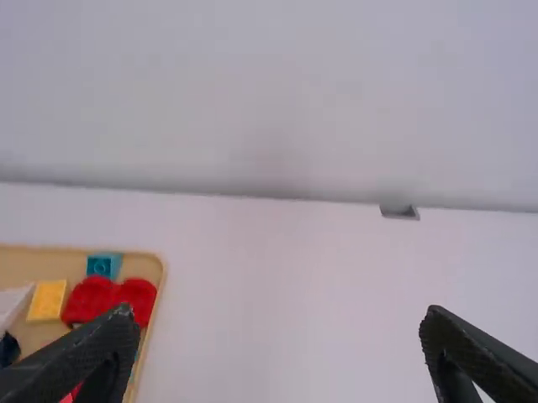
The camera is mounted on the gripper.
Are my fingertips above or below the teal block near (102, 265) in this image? below
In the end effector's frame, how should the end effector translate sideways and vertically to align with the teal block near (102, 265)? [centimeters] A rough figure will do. left: 22 centimeters; down: 18 centimeters
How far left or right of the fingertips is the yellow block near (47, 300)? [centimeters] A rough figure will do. left: 27 centimeters
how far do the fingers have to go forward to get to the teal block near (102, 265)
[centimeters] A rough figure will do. 26 centimeters
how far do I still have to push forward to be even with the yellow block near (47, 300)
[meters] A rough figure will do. 0.22 meters
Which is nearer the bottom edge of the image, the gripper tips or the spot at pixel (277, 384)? the spot at pixel (277, 384)
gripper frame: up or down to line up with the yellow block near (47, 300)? down
